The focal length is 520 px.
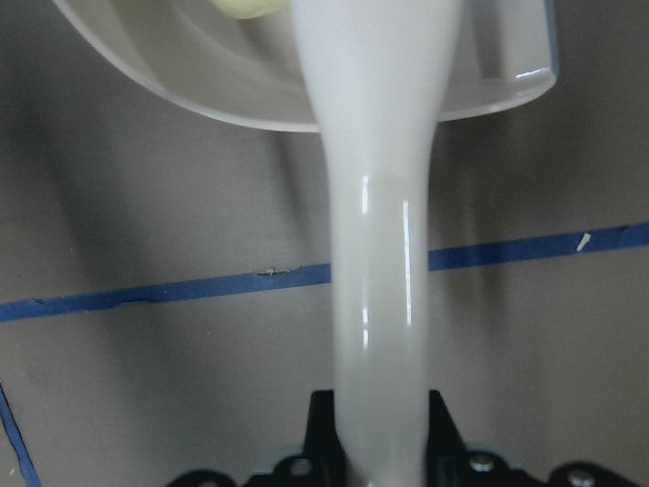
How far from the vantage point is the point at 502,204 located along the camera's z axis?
21.5 centimetres

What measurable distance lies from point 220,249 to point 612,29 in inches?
7.40

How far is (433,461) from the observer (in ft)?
0.415

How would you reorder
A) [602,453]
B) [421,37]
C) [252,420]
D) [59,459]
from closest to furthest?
[421,37], [602,453], [252,420], [59,459]

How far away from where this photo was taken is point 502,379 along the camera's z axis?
0.784ft

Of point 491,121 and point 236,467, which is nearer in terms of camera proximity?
point 491,121

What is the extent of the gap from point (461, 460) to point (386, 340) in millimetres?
31

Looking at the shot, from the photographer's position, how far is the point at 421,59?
0.112m

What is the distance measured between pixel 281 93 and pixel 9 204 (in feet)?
0.539

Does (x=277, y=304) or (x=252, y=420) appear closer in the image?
(x=277, y=304)

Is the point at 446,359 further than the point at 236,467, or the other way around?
the point at 236,467

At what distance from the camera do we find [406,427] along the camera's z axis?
122mm

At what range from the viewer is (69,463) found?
0.311 metres

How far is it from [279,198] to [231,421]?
12.6cm

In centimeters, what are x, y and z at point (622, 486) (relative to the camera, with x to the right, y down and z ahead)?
(6.0, 4.9, 10.2)

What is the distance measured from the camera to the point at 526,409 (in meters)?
0.241

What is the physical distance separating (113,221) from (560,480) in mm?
222

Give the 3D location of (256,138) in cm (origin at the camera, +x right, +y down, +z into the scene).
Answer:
(-3.0, -4.6, 22.8)

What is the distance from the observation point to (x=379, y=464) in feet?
0.400

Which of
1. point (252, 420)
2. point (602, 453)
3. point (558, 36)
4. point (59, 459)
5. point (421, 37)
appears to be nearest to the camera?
point (421, 37)

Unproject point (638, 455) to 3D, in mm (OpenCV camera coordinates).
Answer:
(146, 98, 236)

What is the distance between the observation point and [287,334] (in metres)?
0.255

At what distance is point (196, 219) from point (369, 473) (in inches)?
6.20
